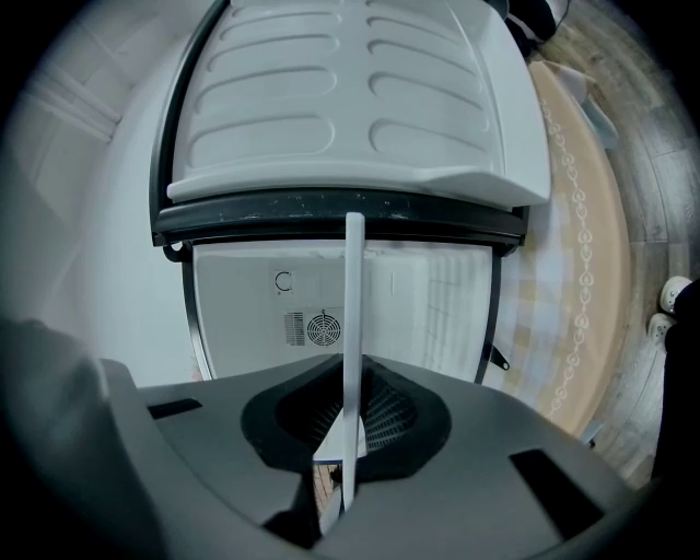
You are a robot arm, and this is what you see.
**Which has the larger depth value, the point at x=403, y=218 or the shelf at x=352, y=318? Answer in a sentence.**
My answer is the point at x=403, y=218.

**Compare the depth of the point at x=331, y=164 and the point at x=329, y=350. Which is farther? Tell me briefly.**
The point at x=329, y=350, I'd say.

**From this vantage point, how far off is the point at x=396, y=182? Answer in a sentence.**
The camera is 5 inches from the point at x=396, y=182.

